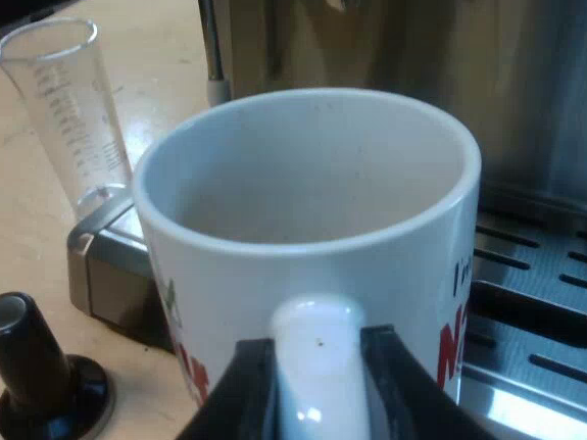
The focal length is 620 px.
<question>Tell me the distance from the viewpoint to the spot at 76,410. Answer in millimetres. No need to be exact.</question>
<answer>274 mm</answer>
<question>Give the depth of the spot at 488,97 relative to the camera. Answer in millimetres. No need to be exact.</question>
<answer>276 mm</answer>
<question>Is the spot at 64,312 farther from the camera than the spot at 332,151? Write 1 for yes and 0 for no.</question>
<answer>1</answer>
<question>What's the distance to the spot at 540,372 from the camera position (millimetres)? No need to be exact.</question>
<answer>220 mm</answer>
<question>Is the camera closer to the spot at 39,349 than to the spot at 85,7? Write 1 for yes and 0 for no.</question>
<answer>1</answer>
